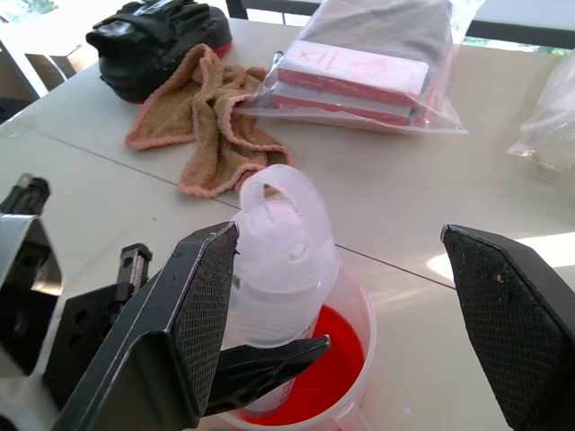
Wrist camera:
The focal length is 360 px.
Question: Distance from pixel (x=21, y=125) to pixel (x=461, y=296)?
A. 340 millimeters
B. 651 millimeters
C. 177 millimeters
D. 93 millimeters
Answer: B

Question: Is it the case that pixel (x=21, y=125) is closer to the camera than pixel (x=278, y=153)?
A. Yes
B. No
Answer: B

Question: Of the two, pixel (x=380, y=40) and pixel (x=461, y=296), which is closest to the camera?
A. pixel (x=461, y=296)
B. pixel (x=380, y=40)
Answer: A

Question: please estimate depth for pixel (x=145, y=104)
A. 247 millimeters
B. 505 millimeters
Answer: B

Question: From the camera's viewpoint, is pixel (x=86, y=346) closer in than pixel (x=163, y=206)?
A. Yes
B. No
Answer: A

